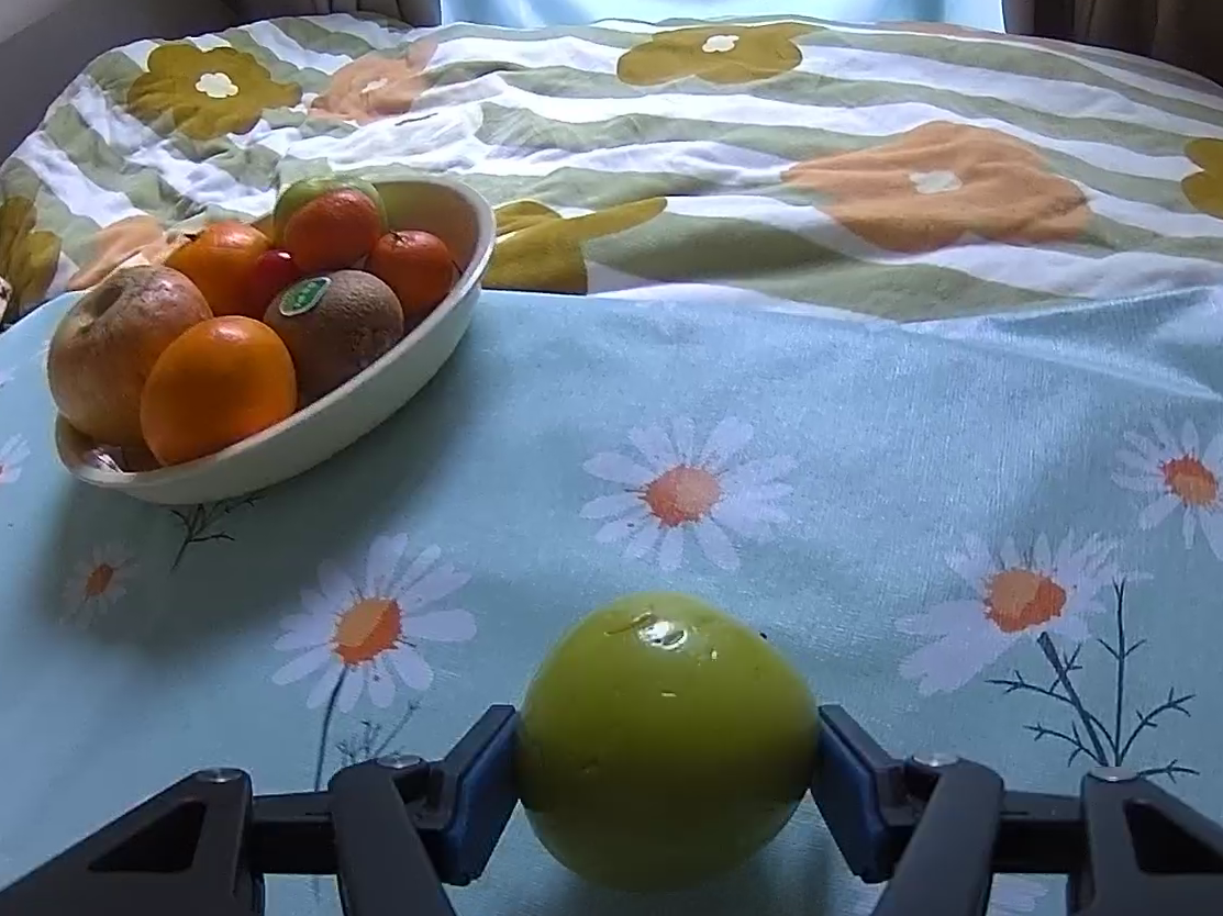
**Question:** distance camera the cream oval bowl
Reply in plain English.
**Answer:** About 25.8 centimeters.

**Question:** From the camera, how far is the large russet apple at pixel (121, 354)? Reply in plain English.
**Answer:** 24.1 centimeters from the camera.

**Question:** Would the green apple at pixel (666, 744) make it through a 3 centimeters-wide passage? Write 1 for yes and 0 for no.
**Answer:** 0

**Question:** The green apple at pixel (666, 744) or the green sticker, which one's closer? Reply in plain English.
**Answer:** The green apple sits closer.

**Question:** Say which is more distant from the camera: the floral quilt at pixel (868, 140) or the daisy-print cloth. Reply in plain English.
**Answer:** Looks like the floral quilt.

